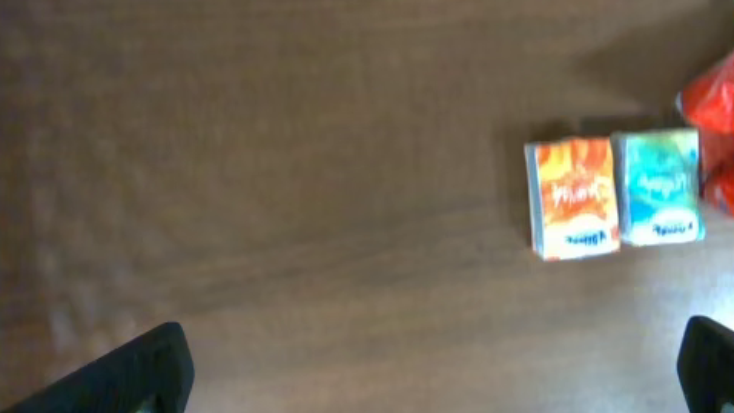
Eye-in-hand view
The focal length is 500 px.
**what is distance of the teal packet near (657, 185) to the camera
Round it.**
approx. 33 cm

**To grasp the teal packet near (657, 185), what opening width is needed? Round it.**
approx. 5 cm

